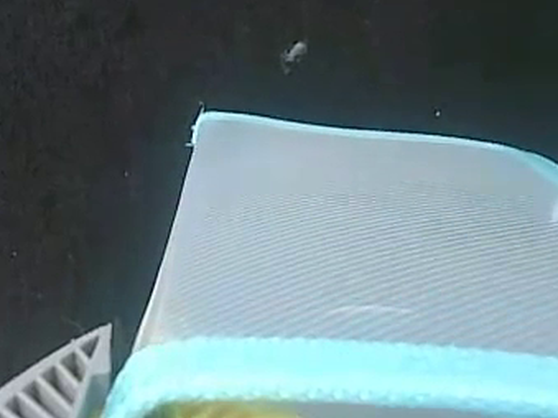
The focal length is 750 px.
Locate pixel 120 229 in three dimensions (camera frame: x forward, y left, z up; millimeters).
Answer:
(270, 58, -7)

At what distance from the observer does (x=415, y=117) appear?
0.28 m

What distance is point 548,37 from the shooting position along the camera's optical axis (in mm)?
291

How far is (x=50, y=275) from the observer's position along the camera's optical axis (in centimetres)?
26.6

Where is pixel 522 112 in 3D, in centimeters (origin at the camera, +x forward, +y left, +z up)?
(28.9, -8.9, 3.5)

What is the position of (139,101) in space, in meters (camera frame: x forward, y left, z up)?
(0.275, 0.052, 0.040)

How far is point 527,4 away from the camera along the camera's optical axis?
0.952ft

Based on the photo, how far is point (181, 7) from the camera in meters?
0.28

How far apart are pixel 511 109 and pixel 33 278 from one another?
18.6 cm

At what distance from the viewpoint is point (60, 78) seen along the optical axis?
0.27 meters

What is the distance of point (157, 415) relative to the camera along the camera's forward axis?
11.1cm

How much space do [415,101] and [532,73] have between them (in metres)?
0.04

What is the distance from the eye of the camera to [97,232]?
0.884 ft

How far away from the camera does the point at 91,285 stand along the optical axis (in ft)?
0.88
